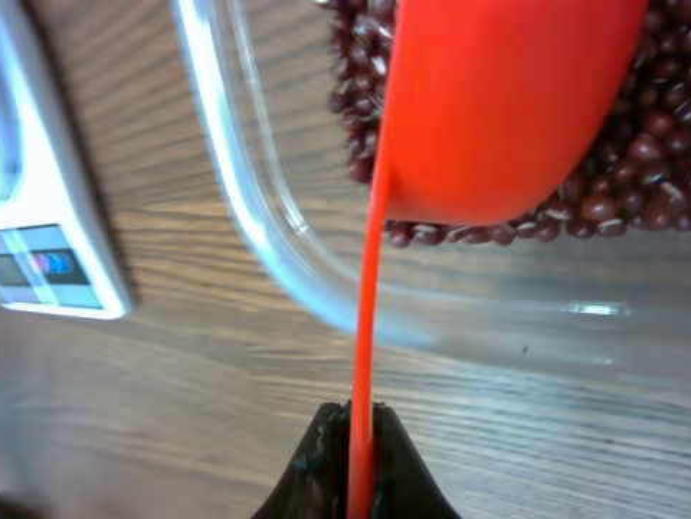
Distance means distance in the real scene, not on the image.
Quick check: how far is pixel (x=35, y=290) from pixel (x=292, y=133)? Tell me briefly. It comes to 9.4 in.
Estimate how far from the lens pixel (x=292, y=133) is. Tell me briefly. That's 7.2 in.
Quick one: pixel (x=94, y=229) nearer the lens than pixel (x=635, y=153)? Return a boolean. false
